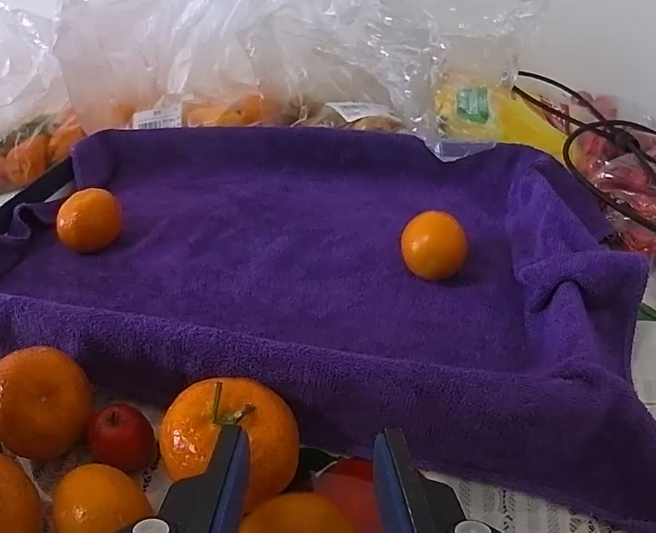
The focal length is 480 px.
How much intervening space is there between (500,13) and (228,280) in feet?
0.70

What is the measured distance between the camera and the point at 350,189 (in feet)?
1.02

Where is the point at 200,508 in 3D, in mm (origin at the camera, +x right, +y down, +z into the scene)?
(-24, 44, 78)

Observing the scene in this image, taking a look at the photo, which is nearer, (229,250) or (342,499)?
(342,499)

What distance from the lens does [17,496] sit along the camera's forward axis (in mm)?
115

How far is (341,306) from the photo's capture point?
0.709ft

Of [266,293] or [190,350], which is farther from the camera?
[266,293]

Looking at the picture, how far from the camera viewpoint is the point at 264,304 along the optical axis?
21.9 centimetres

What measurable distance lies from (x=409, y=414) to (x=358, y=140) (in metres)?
0.21

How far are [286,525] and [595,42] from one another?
462 millimetres

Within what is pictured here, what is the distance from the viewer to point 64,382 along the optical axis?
0.15 metres

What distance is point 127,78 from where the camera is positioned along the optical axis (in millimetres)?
332

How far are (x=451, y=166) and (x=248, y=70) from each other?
0.16 meters

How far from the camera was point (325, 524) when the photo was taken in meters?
0.11

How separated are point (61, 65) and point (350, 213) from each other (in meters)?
0.23

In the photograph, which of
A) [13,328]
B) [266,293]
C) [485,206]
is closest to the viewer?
[13,328]

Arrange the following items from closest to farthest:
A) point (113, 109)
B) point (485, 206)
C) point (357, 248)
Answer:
point (357, 248), point (485, 206), point (113, 109)

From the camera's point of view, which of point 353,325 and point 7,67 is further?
point 7,67

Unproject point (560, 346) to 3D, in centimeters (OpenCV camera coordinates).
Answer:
(8.3, 2.7, 15.6)

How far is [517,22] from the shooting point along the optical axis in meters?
0.23

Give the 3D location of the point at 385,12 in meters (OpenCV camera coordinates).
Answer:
(0.029, -0.125, 0.210)

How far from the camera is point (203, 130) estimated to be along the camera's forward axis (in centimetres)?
33.6

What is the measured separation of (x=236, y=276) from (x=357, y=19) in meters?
0.17
